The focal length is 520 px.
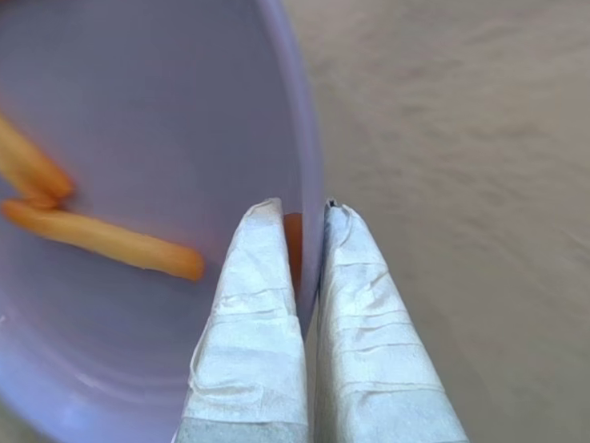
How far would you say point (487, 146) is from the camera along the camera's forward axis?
0.531ft

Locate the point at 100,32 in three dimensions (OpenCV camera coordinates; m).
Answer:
(-0.066, -0.064, 0.173)

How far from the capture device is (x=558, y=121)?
0.16 m

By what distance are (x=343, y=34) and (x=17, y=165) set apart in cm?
12.4

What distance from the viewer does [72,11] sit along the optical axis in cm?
17.4

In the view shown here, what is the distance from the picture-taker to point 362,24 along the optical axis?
161mm

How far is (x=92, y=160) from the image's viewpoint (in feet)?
0.61

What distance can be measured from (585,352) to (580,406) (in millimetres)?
19

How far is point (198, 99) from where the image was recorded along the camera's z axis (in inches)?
6.42

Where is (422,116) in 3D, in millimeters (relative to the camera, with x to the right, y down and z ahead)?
(38, -32, 163)

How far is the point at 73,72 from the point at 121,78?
0.02 metres

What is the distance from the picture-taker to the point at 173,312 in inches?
7.37

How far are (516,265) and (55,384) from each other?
174mm

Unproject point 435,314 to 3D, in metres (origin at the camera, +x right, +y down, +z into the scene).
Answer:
(0.046, 0.031, 0.175)

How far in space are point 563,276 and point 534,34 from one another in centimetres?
7.3

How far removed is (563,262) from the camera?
166 millimetres

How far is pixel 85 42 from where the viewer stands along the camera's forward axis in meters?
0.18

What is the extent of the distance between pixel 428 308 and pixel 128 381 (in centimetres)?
11.5
